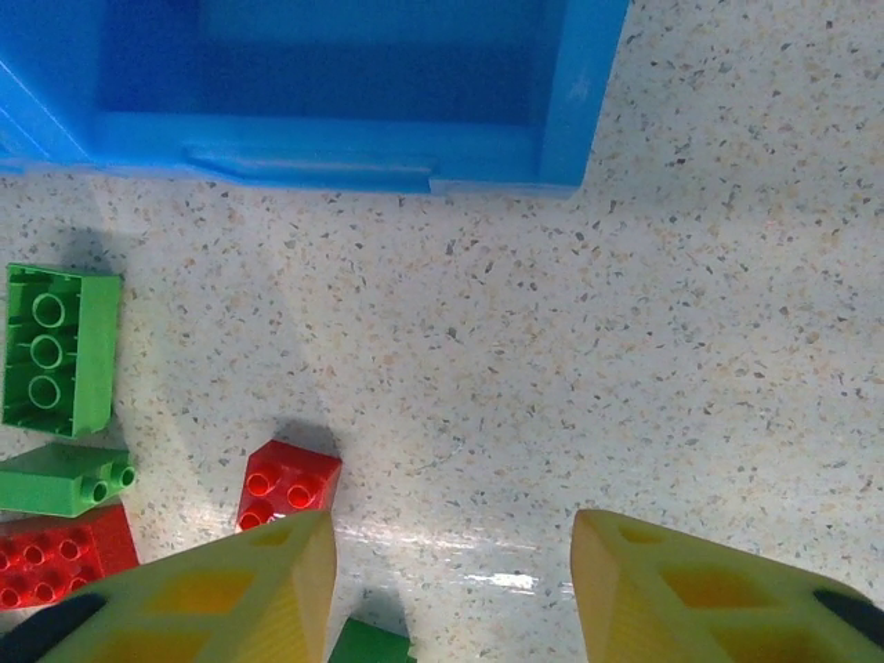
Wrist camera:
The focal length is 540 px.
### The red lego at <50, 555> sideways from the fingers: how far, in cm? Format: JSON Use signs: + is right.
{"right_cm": -16.1}

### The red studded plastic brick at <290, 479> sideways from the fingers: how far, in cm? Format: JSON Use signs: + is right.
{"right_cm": -5.9}

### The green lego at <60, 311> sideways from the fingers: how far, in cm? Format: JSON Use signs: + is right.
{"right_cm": -15.3}

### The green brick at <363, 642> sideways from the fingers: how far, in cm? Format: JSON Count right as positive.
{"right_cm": -3.4}

